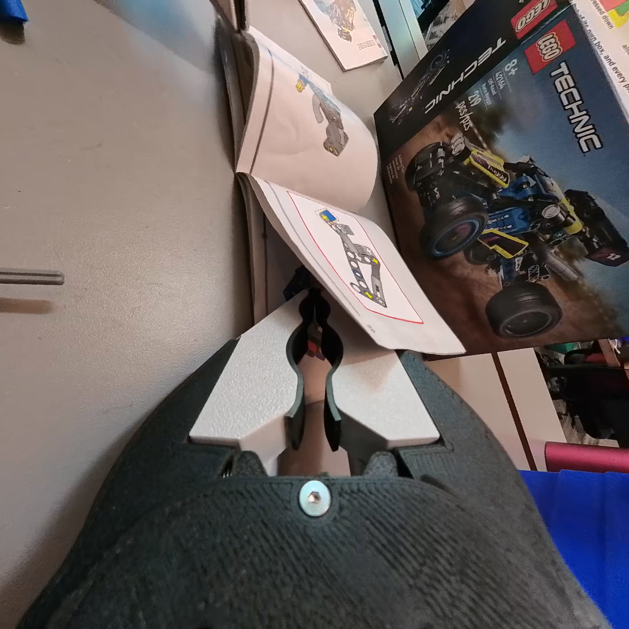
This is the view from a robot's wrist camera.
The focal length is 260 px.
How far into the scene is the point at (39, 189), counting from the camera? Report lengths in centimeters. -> approx. 9.7 cm
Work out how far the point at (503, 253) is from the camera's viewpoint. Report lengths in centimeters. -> approx. 17.7 cm
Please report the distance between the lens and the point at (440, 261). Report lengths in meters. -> approx. 0.210 m
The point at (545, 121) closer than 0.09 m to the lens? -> no
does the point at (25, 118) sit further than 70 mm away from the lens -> yes
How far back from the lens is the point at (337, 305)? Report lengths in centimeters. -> approx. 11.5 cm
